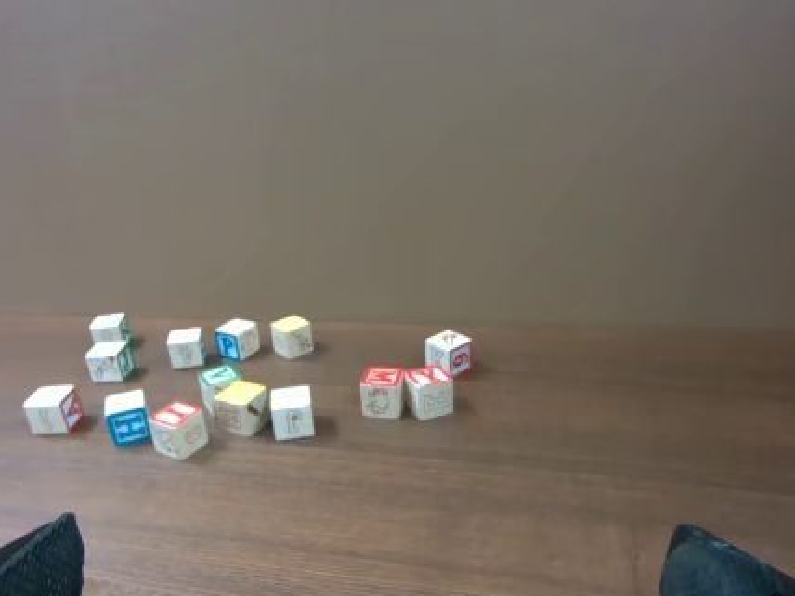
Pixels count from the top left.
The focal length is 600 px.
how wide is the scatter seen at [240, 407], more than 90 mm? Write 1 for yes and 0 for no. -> 0
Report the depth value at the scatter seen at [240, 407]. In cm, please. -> It's about 45.8 cm away.
